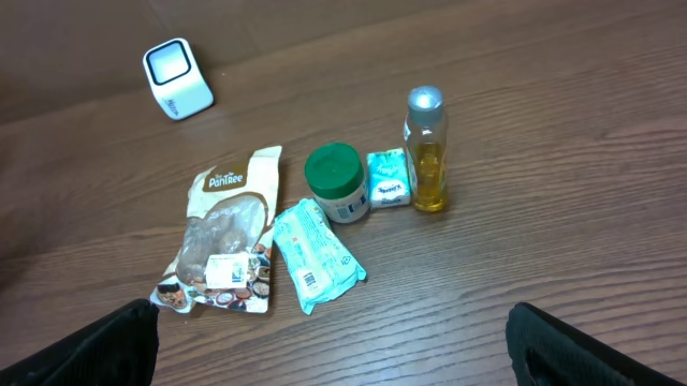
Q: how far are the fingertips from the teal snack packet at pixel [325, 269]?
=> 30 centimeters.
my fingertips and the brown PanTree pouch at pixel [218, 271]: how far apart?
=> 35 centimeters.
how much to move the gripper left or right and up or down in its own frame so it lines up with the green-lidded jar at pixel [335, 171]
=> 1 centimeter left and 7 centimeters down.
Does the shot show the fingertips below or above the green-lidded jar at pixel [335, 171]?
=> The fingertips appear below the green-lidded jar at pixel [335, 171] in the shot.
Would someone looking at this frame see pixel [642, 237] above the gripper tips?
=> Yep.
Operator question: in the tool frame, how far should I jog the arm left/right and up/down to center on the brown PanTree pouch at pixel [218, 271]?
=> 14 centimeters left and 18 centimeters down.
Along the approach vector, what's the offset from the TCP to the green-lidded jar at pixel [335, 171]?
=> 29 centimeters.
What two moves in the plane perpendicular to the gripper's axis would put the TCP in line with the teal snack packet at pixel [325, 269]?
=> 2 centimeters left and 17 centimeters down.
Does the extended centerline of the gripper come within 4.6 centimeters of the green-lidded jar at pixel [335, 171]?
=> Nope.
